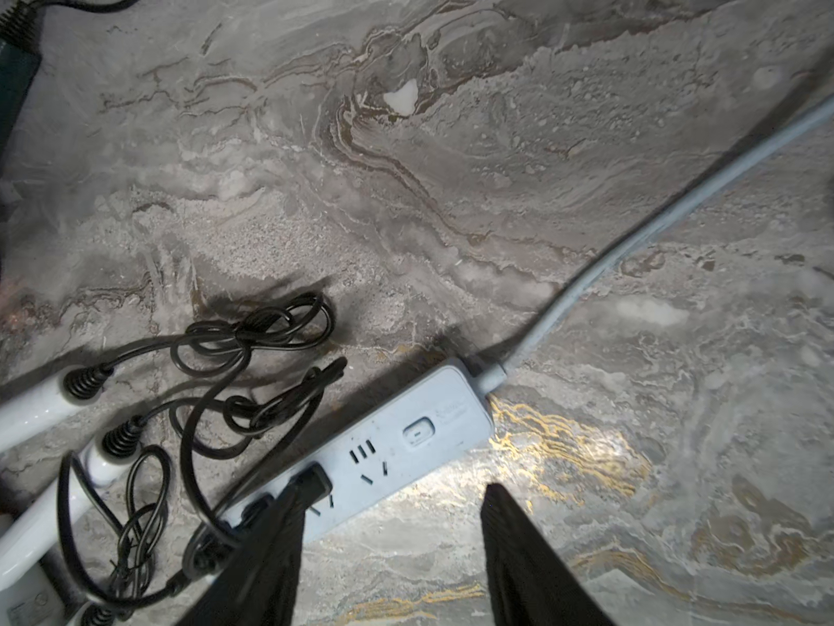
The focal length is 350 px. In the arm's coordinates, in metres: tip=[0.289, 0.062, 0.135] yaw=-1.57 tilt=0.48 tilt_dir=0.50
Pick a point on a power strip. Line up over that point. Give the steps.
Power strip: pixel (433, 420)
Going straight down, the gripper lands at: (442, 397)
Offset right in the image ≈ -0.005 m
Offset up in the image ≈ -0.012 m
Image right, in the arm's axes = (cos(yaw), sin(yaw)) = (cos(-1.57), sin(-1.57)) = (0.001, -1.000)
Image up, in the arm's axes = (-sin(yaw), cos(yaw)) = (1.000, 0.001)
Move = offset right * image right + offset up * image up = -0.005 * (0.001, -1.000) + (-0.012) * (1.000, 0.001) = (-0.012, 0.005) m
Goal = tip + move = (0.289, 0.062) + (-0.012, 0.005) = (0.277, 0.067) m
Length of the move = sqrt((-0.012)^2 + 0.005^2) = 0.013 m
Lined up already (within 0.02 m)? 0.013 < 0.02, so yes
